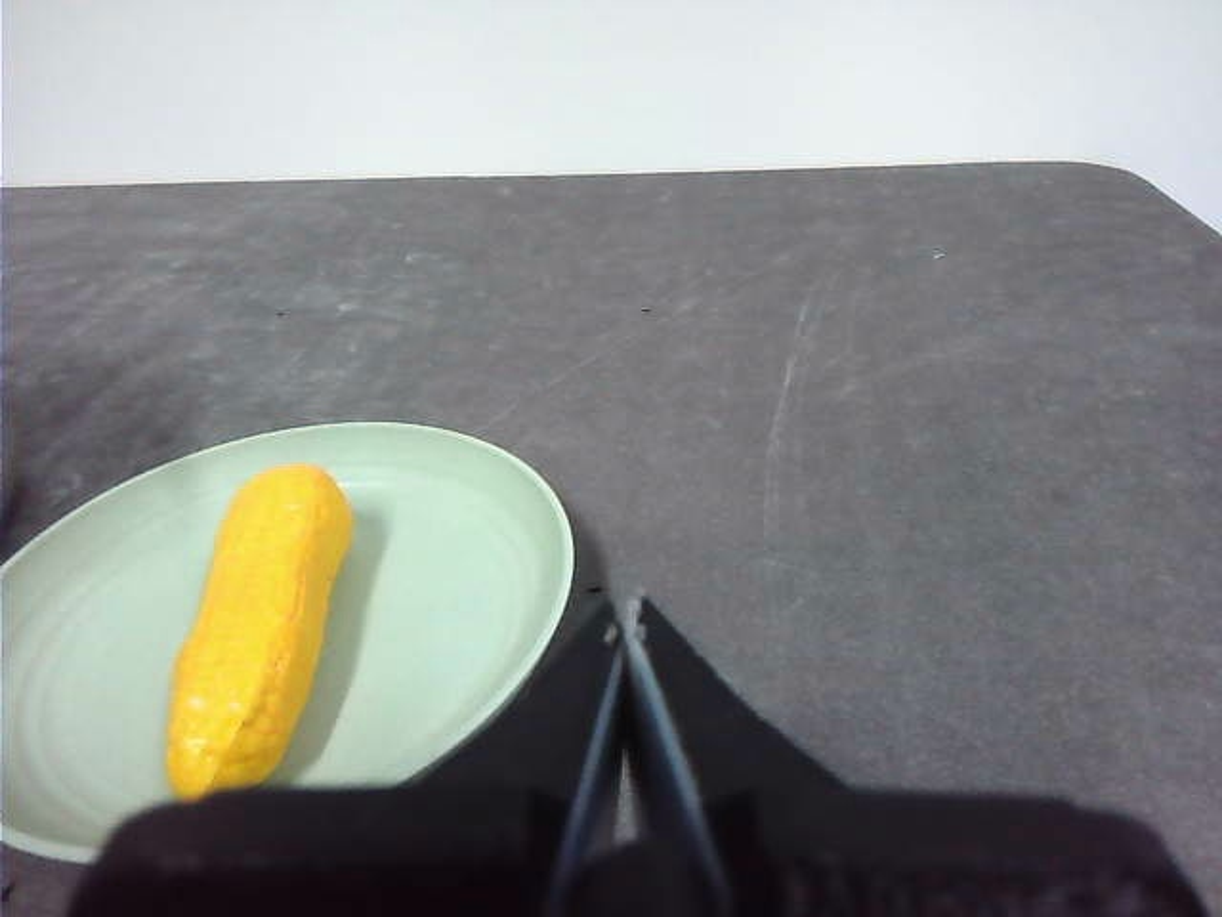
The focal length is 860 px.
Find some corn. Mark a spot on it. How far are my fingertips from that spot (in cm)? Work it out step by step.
Where the fingertips would meet: pixel (625, 622), depth ≈ 13.4 cm
Corn: pixel (258, 619), depth ≈ 25.7 cm
Ahead = object depth - fingertip depth = 25.7 - 13.4 = 12.3 cm
Right of the fingertips ≈ -10.9 cm
Down from the fingertips ≈ 2.3 cm
Distance = sqrt(ahead^2 + right^2 + down^2) = sqrt(12.3^2 + (-10.9)^2 + 2.3^2) = 16.6 cm
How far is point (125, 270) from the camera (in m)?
0.610
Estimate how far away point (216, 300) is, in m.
0.559
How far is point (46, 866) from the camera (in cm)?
23.5
